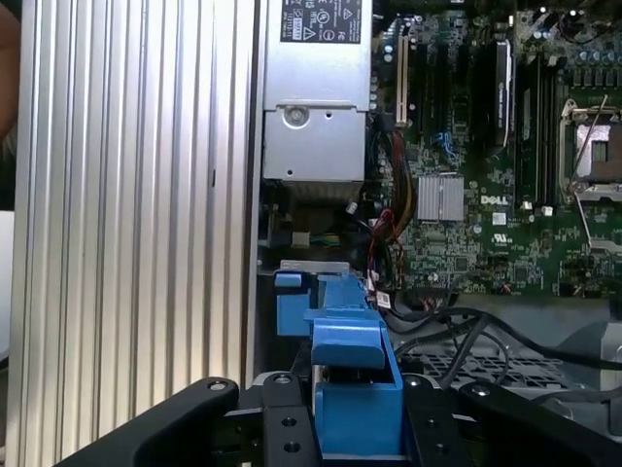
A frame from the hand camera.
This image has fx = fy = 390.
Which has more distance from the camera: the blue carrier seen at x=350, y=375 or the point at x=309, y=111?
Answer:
the point at x=309, y=111
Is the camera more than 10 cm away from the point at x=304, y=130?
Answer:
yes
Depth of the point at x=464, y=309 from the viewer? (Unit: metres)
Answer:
0.380 m
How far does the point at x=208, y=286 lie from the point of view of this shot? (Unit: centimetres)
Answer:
39.9 cm
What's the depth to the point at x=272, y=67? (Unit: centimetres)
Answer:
23.5 cm
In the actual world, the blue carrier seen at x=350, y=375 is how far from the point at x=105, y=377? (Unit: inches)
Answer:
14.7 in
